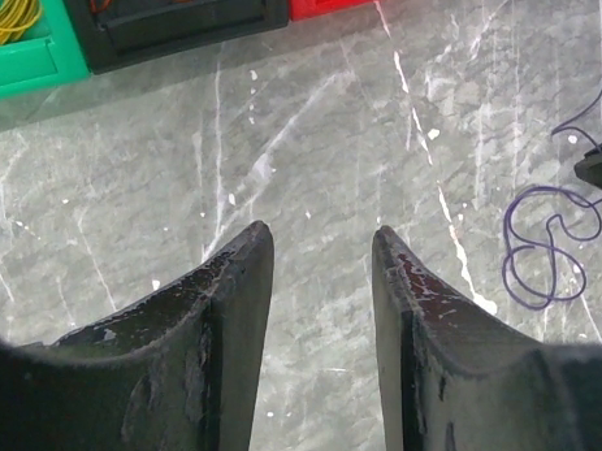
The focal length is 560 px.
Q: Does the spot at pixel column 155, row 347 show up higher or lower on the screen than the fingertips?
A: lower
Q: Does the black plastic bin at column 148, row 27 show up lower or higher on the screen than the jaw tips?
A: higher
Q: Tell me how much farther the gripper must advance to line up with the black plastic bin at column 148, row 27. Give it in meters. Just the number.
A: 0.177
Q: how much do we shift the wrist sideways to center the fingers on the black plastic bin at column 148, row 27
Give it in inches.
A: left by 4.2
